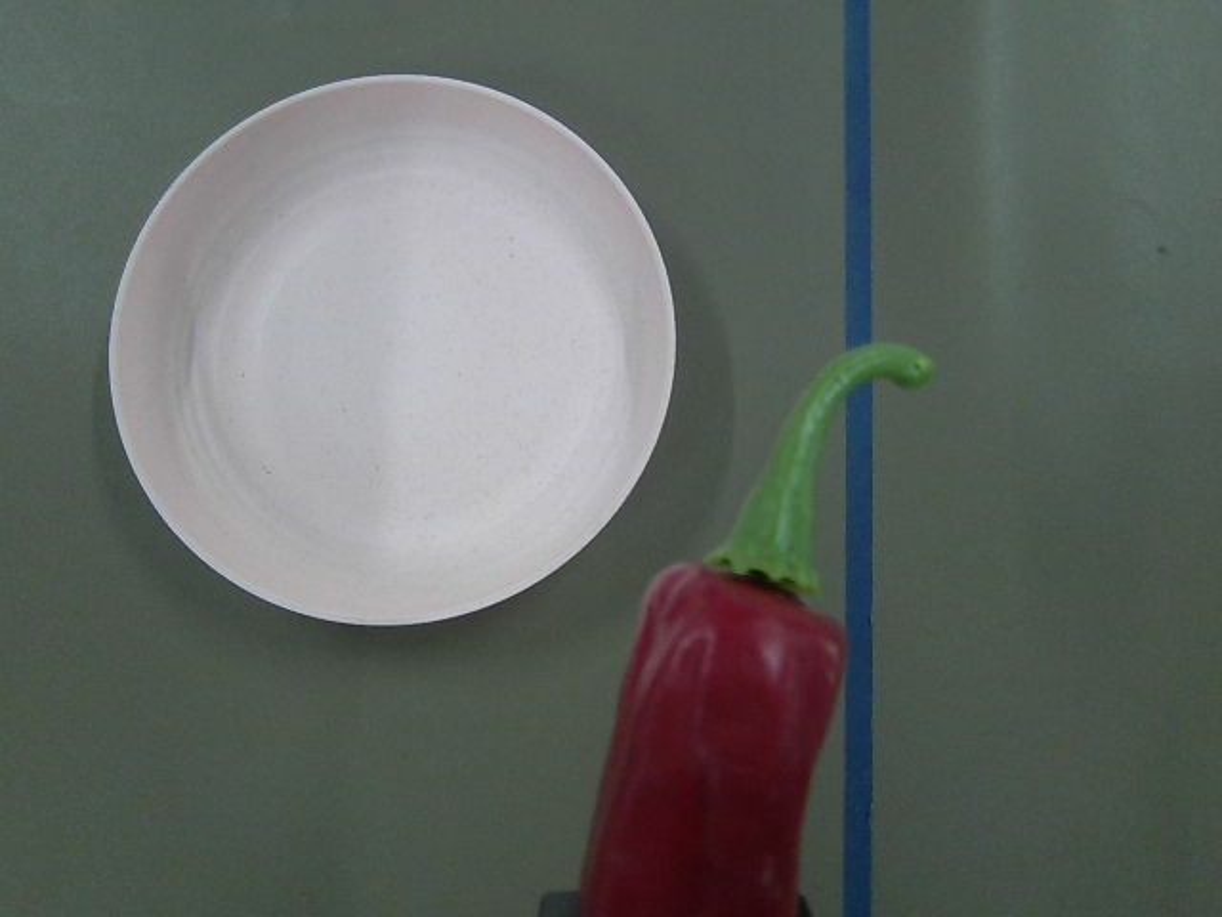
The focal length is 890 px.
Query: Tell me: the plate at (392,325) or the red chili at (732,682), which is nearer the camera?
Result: The red chili
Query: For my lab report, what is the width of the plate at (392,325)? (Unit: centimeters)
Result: 19.8 cm
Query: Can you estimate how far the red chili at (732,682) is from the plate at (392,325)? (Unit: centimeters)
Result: 25.5 cm
